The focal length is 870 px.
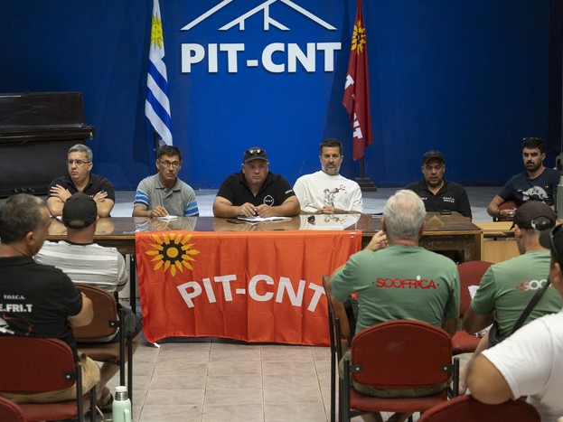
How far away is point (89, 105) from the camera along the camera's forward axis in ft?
38.7

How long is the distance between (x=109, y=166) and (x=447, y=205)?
21.9 ft

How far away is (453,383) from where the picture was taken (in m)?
3.32

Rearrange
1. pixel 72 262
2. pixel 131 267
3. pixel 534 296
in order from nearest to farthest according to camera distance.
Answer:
pixel 534 296 < pixel 72 262 < pixel 131 267

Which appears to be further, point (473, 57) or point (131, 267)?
point (473, 57)

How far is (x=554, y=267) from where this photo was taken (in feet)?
7.34

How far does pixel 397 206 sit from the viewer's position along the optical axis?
11.5 ft

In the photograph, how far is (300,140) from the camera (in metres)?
11.9

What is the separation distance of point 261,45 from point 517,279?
8778 mm

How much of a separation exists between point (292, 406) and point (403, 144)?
8015mm

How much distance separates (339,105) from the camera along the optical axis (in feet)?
38.9

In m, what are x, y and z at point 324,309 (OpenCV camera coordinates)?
(0.27, 0.62, 5.42)

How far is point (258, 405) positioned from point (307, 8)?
8.05m

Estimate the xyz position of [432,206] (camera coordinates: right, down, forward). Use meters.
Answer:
(1.11, -0.03, 6.41)

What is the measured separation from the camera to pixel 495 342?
10.9 ft

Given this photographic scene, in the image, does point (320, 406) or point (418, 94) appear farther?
point (418, 94)

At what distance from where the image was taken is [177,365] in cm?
510

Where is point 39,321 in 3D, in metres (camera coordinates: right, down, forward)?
(-0.89, 0.40, 3.17)

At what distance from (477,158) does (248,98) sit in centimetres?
328

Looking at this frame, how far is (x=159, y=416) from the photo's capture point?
14.0ft

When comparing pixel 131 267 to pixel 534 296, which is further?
pixel 131 267

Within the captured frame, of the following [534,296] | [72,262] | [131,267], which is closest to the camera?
[534,296]

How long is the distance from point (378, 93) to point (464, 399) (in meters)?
9.84
